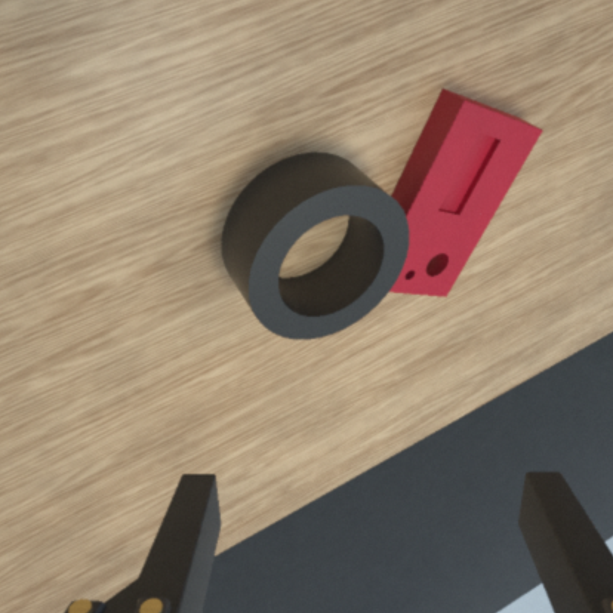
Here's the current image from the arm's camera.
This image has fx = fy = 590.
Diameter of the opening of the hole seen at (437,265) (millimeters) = 21
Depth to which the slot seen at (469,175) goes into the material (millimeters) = 5
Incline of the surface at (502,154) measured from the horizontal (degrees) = 2
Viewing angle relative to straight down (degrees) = 47
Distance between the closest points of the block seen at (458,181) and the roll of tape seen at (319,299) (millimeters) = 5
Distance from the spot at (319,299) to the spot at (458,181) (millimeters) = 131
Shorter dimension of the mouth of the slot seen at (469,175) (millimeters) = 23
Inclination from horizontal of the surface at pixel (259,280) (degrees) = 0
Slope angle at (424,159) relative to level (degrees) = 89
